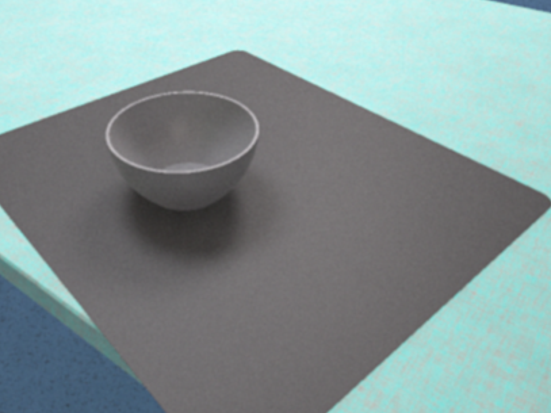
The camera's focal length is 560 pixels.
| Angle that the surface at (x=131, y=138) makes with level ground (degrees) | 68° |
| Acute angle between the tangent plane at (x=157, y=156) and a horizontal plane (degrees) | 51° |
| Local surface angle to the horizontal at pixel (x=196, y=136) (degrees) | 58° |
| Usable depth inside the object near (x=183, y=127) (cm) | 6.0 centimeters |
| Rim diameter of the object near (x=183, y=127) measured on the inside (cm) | 12.4 centimeters |
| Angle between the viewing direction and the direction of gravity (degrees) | 50° |
